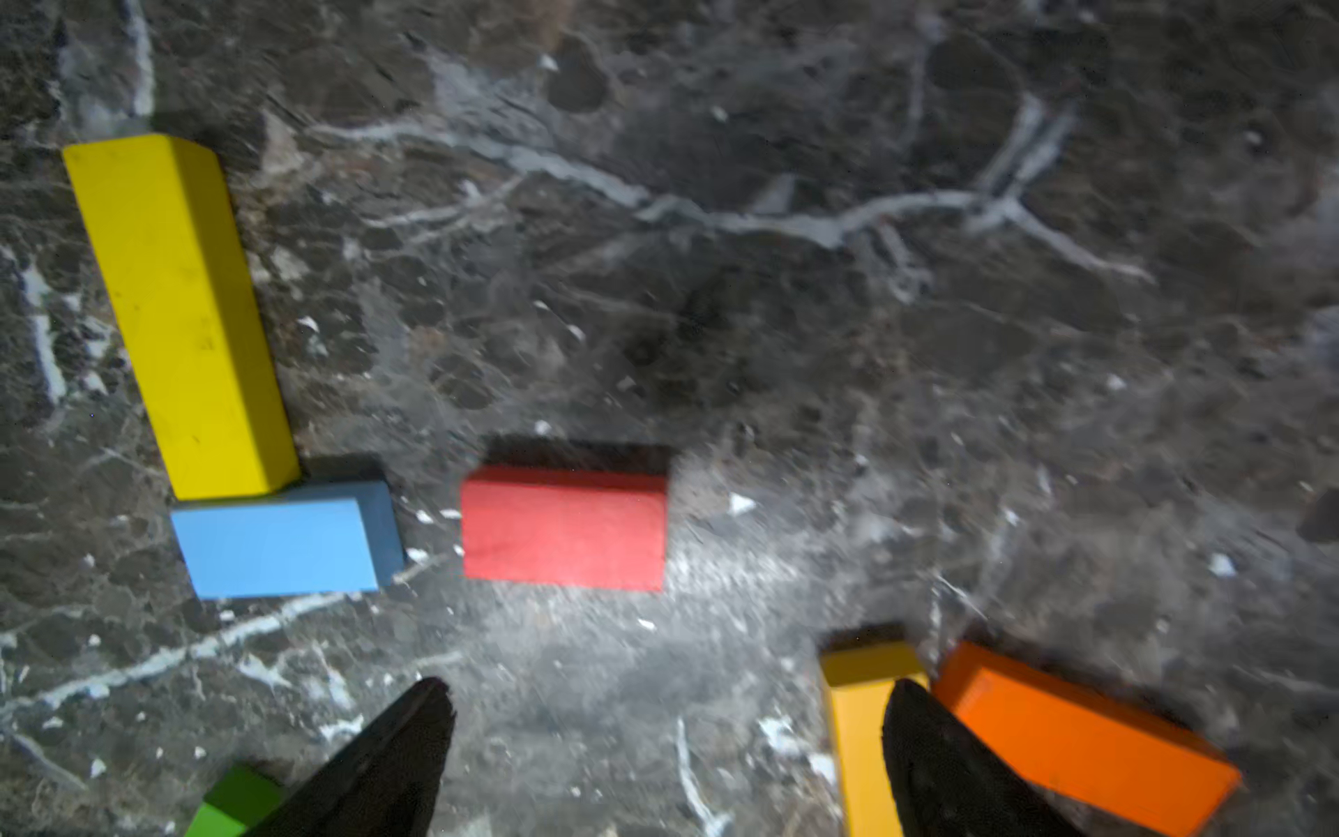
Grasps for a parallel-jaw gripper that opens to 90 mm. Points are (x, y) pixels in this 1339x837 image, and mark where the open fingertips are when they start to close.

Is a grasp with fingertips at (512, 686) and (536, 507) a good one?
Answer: No

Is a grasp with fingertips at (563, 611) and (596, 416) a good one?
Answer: Yes

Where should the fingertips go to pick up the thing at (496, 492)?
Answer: [[571, 432], [572, 596]]

